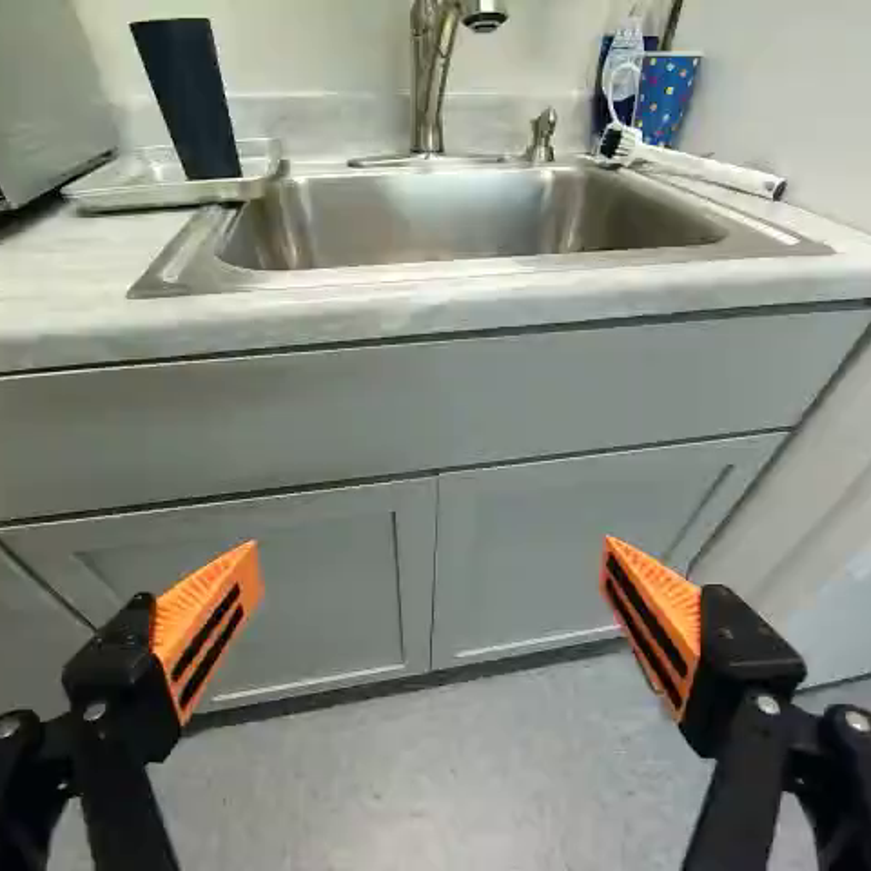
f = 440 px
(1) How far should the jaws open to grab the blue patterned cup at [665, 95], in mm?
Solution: About 79 millimeters.
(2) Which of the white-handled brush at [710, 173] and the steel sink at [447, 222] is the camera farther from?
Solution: The steel sink.
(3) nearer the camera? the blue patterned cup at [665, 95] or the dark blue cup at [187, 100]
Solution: The dark blue cup.
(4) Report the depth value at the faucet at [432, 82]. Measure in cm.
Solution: About 62.4 centimeters.
